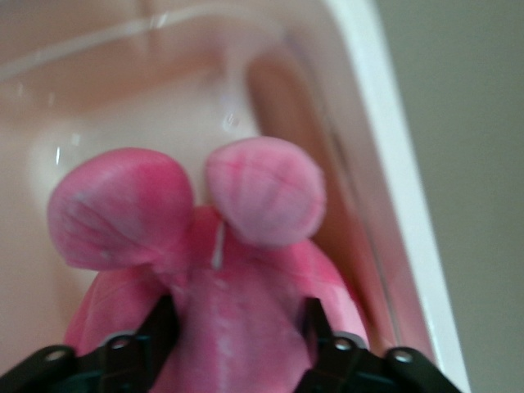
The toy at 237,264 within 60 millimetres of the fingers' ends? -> yes
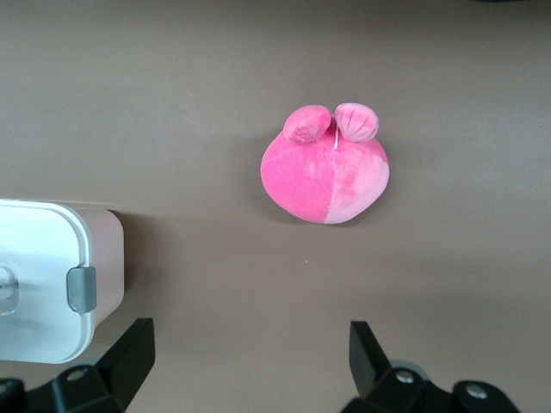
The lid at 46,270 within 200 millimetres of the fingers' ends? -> no
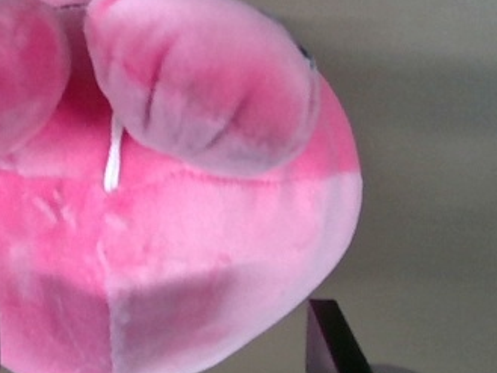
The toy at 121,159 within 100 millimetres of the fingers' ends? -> yes
